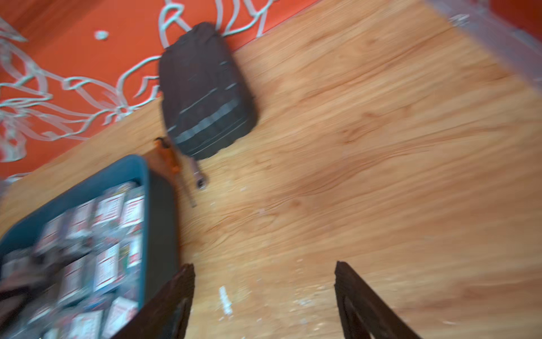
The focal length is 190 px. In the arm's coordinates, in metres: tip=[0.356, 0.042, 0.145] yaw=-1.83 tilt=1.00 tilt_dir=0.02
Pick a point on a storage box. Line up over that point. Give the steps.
Storage box: pixel (88, 181)
Where the gripper would land: (314, 272)
Error right in the image ≈ -0.328 m
Error up in the image ≈ 0.116 m
Image right, in the arm's axes = (cos(yaw), sin(yaw)) = (cos(-1.83), sin(-1.83)) = (-0.256, -0.967)
Image up, in the arm's axes = (-sin(yaw), cos(yaw)) = (0.967, -0.256)
Move = error right * image right + error up * image up = -0.328 * (-0.256, -0.967) + 0.116 * (0.967, -0.256) = (0.196, 0.287) m
Goal = tip + move = (0.356, 0.042) + (0.196, 0.287) = (0.552, 0.329) m
Length of the move = sqrt(0.196^2 + 0.287^2) = 0.348 m
Lined up already (within 0.02 m)? 0.348 >= 0.02, so no
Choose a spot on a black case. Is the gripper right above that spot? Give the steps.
Black case: pixel (205, 93)
Where the gripper would land: (314, 272)
Error right in the image ≈ -0.120 m
Error up in the image ≈ 0.213 m
Image right, in the arm's axes = (cos(yaw), sin(yaw)) = (cos(-1.83), sin(-1.83)) = (-0.256, -0.967)
Image up, in the arm's axes = (-sin(yaw), cos(yaw)) = (0.967, -0.256)
Move = error right * image right + error up * image up = -0.120 * (-0.256, -0.967) + 0.213 * (0.967, -0.256) = (0.237, 0.062) m
Goal = tip + move = (0.356, 0.042) + (0.237, 0.062) = (0.593, 0.104) m
Length of the move = sqrt(0.237^2 + 0.062^2) = 0.245 m
Lined up (within 0.02 m)? 0.245 >= 0.02, so no
